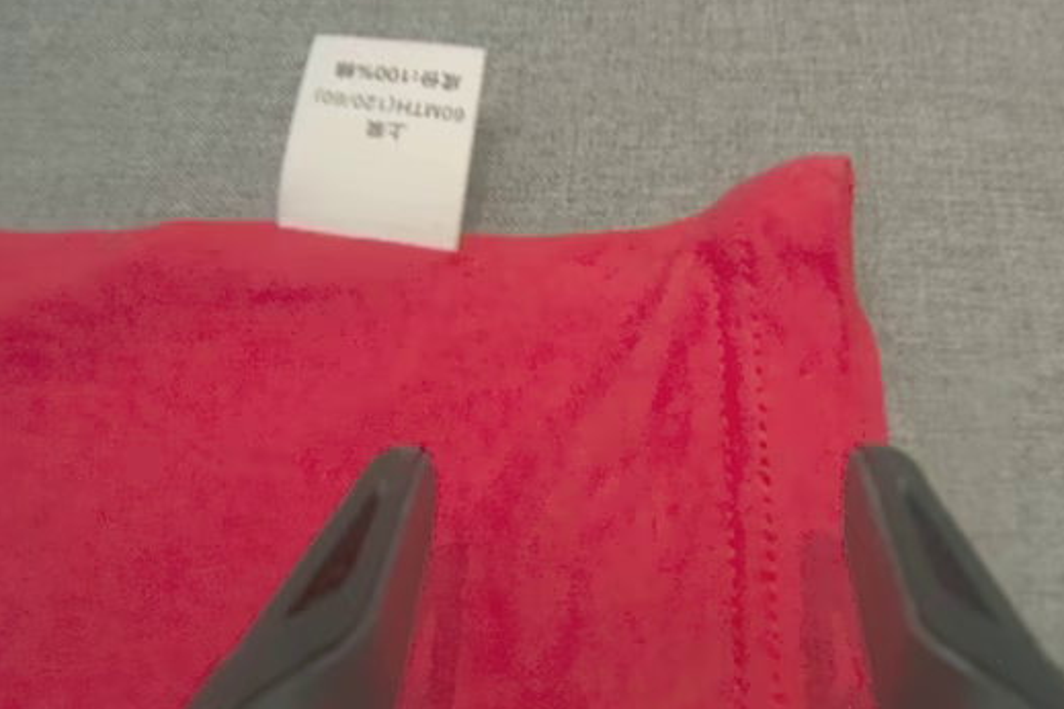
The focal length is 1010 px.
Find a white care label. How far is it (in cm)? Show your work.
Pixel: (378, 158)
Opposite edges: (366, 236), (394, 41)
Apparent size = √((394 − 366)² + (236 − 41)²) = 197 px
Actual size ≈ 2.9 cm
Distance from the camera = focal length × actual size ÷ apparent size = 1010 × 2.9 ÷ 197 = 14.9 cm
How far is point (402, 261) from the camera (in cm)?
14.2
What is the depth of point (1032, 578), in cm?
12.7
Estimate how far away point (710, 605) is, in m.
0.12
